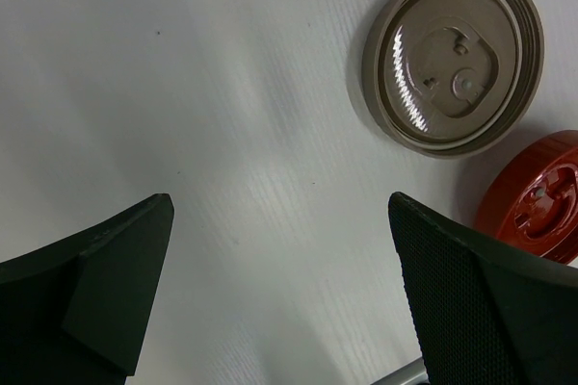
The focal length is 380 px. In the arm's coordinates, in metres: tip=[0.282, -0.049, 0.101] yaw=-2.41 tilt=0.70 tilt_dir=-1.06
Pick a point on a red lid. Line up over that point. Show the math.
Red lid: at (527, 211)
Spot straight below the gripper: (253, 160)
Gap right in the picture ≈ 0.187 m
Gap up in the picture ≈ -0.040 m
Picture right, in the arm's axes = (cos(yaw), sin(yaw)) = (cos(-2.41), sin(-2.41)) = (-0.744, -0.668)
Picture up, in the arm's axes = (-sin(yaw), cos(yaw)) = (0.668, -0.744)
Move = gap right * picture right + gap up * picture up = 0.187 * (-0.744, -0.668) + (-0.040) * (0.668, -0.744) = (-0.166, -0.095) m
New position = tip + move = (0.282, -0.049) + (-0.166, -0.095) = (0.116, -0.144) m
Distance to move = sqrt((-0.166)^2 + (-0.095)^2) = 0.191 m
Lined up before the move (within 0.02 m)? 0.191 >= 0.02, so no
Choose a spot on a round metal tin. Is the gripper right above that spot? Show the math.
Round metal tin: at (453, 63)
Spot straight below the gripper: (253, 160)
Gap right in the picture ≈ 0.128 m
Gap up in the picture ≈ 0.059 m
Picture right, in the arm's axes = (cos(yaw), sin(yaw)) = (cos(-2.41), sin(-2.41)) = (-0.744, -0.668)
Picture up, in the arm's axes = (-sin(yaw), cos(yaw)) = (0.668, -0.744)
Move = gap right * picture right + gap up * picture up = 0.128 * (-0.744, -0.668) + 0.059 * (0.668, -0.744) = (-0.056, -0.129) m
New position = tip + move = (0.282, -0.049) + (-0.056, -0.129) = (0.226, -0.178) m
Distance to move = sqrt((-0.056)^2 + (-0.129)^2) = 0.141 m
Lined up (within 0.02 m)? 0.141 >= 0.02, so no
